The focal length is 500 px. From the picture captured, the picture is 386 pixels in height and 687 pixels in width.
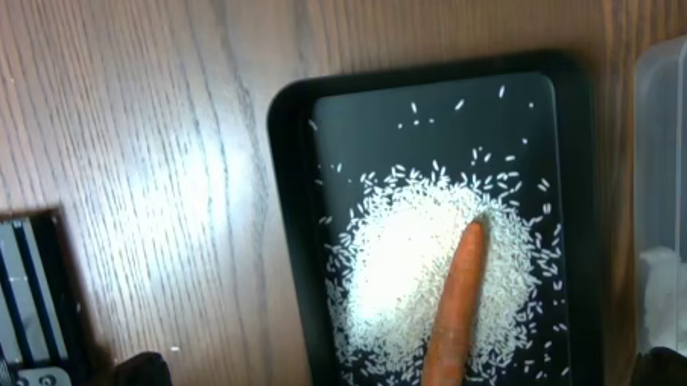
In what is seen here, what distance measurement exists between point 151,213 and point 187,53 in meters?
0.114

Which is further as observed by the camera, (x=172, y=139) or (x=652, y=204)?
(x=172, y=139)

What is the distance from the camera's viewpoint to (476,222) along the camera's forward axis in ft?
1.048

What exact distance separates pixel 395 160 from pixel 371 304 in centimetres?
10.4

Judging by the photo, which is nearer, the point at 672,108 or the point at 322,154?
the point at 672,108

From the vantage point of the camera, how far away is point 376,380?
0.360m

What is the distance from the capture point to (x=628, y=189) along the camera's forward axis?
0.312 metres

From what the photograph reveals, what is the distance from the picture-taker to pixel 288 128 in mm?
322

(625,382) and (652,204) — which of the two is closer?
(652,204)

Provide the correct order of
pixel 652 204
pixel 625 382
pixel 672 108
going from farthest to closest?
pixel 625 382 > pixel 652 204 > pixel 672 108

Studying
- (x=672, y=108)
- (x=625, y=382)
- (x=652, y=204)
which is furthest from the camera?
(x=625, y=382)

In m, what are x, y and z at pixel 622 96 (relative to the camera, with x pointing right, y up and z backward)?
(0.181, 0.063, -0.303)

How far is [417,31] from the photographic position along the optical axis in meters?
0.314

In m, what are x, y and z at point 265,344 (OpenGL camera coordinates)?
(-0.057, -0.112, -0.370)

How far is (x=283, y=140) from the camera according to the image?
0.319m

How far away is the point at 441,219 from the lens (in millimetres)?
331

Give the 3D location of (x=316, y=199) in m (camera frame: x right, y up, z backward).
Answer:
(-0.017, -0.005, -0.342)

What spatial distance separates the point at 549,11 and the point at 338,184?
6.93 inches

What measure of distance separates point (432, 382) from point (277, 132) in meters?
0.197

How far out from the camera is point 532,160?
0.316 metres

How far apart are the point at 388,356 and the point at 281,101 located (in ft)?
0.636

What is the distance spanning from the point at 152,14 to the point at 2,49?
10.7 centimetres

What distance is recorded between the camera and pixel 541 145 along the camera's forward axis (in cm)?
31.3
